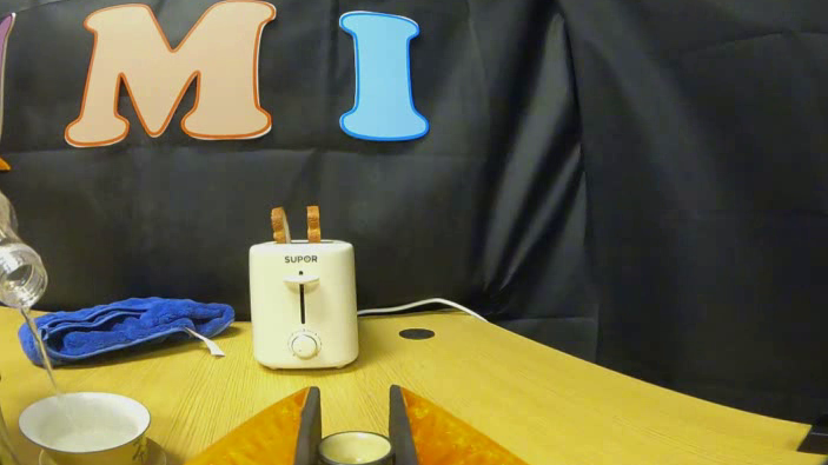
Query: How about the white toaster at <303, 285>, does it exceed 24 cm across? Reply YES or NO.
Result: NO
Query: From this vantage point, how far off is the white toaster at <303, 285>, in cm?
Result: 43.2
